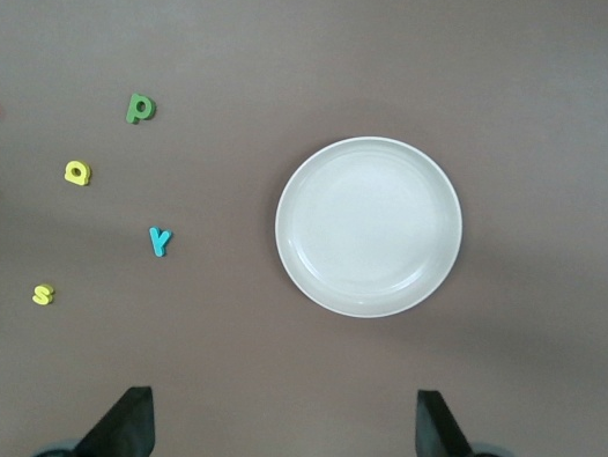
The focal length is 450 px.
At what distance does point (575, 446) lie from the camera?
53.1cm

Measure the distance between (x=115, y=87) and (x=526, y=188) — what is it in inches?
18.10

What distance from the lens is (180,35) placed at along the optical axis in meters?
0.476

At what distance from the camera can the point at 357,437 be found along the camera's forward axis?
22.11 inches

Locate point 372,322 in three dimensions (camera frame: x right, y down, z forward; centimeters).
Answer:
(8.1, 11.1, 52.5)

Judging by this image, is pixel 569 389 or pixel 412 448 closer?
pixel 569 389

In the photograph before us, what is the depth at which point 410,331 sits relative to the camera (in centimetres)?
52.2

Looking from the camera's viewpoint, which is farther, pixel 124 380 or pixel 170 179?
pixel 124 380

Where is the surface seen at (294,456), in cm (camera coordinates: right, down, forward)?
(-1.3, 29.8, 57.8)

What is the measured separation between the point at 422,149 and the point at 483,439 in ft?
1.200

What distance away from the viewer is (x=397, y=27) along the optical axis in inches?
17.76

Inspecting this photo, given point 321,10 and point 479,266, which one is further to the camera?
point 479,266

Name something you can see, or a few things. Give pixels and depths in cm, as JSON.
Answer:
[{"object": "beige plate", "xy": [369, 225], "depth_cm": 49.6}]

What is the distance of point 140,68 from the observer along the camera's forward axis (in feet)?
1.603

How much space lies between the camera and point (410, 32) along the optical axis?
0.451 m

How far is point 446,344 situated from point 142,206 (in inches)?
15.38

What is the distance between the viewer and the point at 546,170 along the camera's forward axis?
0.466 meters

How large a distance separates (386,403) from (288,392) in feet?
0.403
